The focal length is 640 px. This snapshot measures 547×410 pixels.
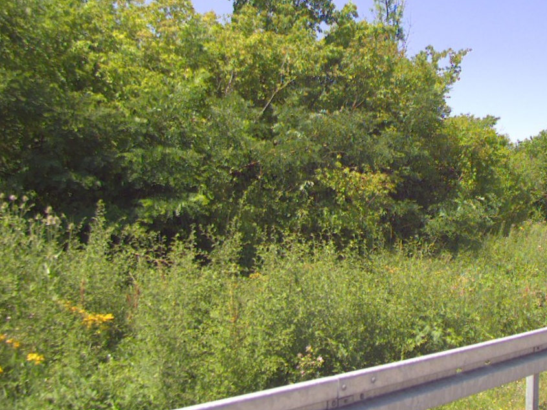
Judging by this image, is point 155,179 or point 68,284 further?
point 155,179

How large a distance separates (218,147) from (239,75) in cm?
473

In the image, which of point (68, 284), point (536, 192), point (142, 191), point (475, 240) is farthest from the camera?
point (536, 192)

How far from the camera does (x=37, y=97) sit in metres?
9.88

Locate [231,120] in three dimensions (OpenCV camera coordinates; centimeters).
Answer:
(-71, -139, 1109)

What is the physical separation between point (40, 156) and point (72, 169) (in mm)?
617

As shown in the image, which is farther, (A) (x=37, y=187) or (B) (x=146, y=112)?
(A) (x=37, y=187)

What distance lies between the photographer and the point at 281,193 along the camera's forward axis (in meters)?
14.3

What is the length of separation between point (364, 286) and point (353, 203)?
22.6 feet

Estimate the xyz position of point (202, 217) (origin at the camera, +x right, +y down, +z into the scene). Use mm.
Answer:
(-1372, 247, 12712)

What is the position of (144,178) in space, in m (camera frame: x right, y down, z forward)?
(-2.13, -0.43, 10.87)

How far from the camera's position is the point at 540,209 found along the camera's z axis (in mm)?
28391

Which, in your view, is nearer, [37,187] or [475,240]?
[37,187]

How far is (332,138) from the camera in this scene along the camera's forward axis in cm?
1187

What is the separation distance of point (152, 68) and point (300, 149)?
403 cm

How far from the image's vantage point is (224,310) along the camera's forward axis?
699cm

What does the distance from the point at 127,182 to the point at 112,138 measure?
0.83 meters

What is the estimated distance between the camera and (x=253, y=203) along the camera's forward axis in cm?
1364

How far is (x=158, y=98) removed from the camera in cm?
1069

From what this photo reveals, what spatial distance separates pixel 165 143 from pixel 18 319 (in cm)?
549

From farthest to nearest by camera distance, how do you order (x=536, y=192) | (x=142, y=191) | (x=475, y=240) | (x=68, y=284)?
1. (x=536, y=192)
2. (x=475, y=240)
3. (x=142, y=191)
4. (x=68, y=284)

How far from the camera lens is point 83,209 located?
33.9 feet

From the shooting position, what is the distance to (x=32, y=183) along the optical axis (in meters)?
10.4
